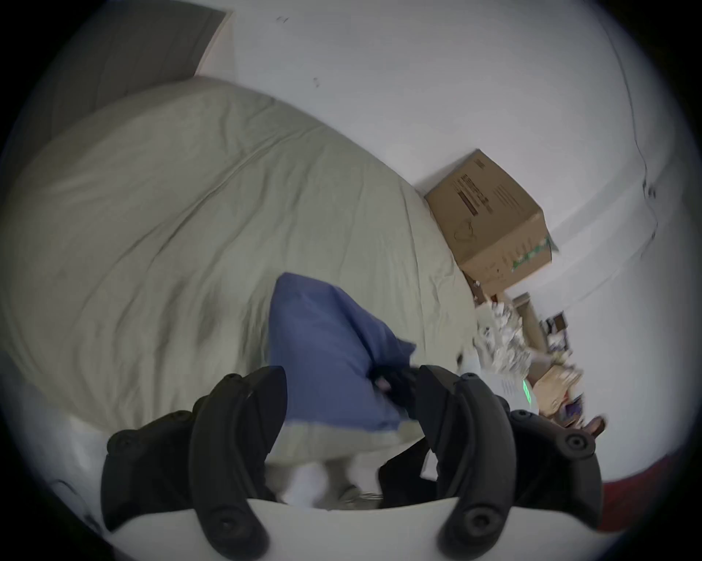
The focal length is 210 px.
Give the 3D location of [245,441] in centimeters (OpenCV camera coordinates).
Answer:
(-3.8, 5.8, 5.4)

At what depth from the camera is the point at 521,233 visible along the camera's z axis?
71.5cm

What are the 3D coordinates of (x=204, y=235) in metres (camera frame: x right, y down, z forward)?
(-0.185, -0.058, 0.217)

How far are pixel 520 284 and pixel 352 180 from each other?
8.280 feet

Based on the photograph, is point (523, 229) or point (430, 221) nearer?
point (523, 229)

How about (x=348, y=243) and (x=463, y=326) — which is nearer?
(x=348, y=243)

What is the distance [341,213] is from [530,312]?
1.861 metres

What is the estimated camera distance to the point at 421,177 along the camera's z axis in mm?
1134

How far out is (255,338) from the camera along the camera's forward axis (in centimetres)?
20.3

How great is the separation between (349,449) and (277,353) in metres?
0.153

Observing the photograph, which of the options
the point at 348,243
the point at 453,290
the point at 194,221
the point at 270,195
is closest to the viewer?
the point at 194,221

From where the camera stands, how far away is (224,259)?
0.222 metres

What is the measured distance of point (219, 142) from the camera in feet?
1.026

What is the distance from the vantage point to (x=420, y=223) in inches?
31.71

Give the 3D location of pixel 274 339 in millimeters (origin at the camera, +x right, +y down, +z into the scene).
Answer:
(-71, 54, 180)

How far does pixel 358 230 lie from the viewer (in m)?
0.448

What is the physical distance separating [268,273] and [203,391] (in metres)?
0.161

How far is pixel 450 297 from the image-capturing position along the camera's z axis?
2.031 ft

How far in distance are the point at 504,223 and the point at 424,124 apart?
25.65 inches

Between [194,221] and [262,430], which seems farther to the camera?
[194,221]

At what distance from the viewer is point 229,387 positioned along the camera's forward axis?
0.070 m

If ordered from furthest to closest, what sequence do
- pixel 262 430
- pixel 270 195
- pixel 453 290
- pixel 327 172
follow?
pixel 453 290
pixel 327 172
pixel 270 195
pixel 262 430

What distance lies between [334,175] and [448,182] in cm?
92.1
